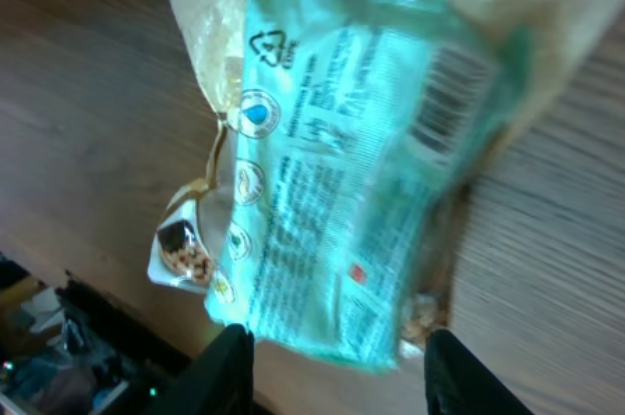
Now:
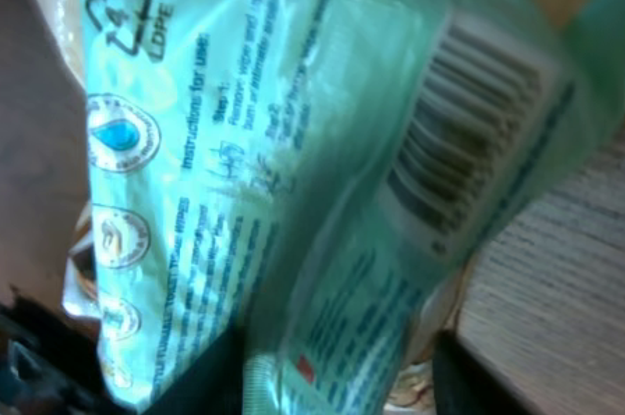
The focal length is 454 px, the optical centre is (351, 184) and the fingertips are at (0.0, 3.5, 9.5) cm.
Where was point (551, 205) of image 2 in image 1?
[493, 190]
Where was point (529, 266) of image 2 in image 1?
[483, 235]
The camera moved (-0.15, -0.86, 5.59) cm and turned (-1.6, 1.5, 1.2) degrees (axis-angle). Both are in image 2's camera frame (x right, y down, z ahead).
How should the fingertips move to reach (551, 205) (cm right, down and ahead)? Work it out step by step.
Match in image 1: (493, 190)
Lens distortion: small
Without the rotation = (493, 190) rotated by (1.6, -1.5, -1.2) degrees = (480, 174)
Parallax in x = 480 - 551 = -71 px
Pixels from centre = 480 - 351 = 129 px
Depth = (focal length * move right - pixels from centre * move ahead) / parallax = (454 * (-0.15) - 129 * 5.59) / (-71) = (-68.1 - 721.11) / (-71) = -789.21 / (-71) = 11.1 cm
Right of the camera = (x - centre x) * depth / focal length = (551 - 351) * 11.1 / 454 = 4.9 cm
Down from the camera = (y - centre y) * depth / focal length = (205 - 184) * 11.1 / 454 = 0.5 cm
Offset = (right, down, depth) - fingertips = (4.9, 0.5, 11.1) - (0.0, 3.5, 9.5) = (4.9, -3.0, 1.6) cm
Is that point where the fingertips would close? no
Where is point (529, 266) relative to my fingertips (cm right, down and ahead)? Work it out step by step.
Match in image 1: (483, 235)
Lens distortion: small
Without the rotation = (483, 235) rotated by (1.6, -1.5, -1.2) degrees = (471, 219)
Parallax in x = 471 - 529 = -58 px
Pixels from centre = 471 - 351 = 120 px
Depth = (focal length * move right - pixels from centre * move ahead) / parallax = (454 * (-0.15) - 120 * 5.59) / (-58) = (-68.1 - 670.8) / (-58) = -738.9 / (-58) = 12.7 cm
Right of the camera = (x - centre x) * depth / focal length = (529 - 351) * 12.7 / 454 = 5.0 cm
Down from the camera = (y - centre y) * depth / focal length = (266 - 184) * 12.7 / 454 = 2.3 cm
Offset = (right, down, depth) - fingertips = (5.0, 2.3, 12.7) - (0.0, 3.5, 9.5) = (5.0, -1.2, 3.2) cm
Is that point where the fingertips would close? no
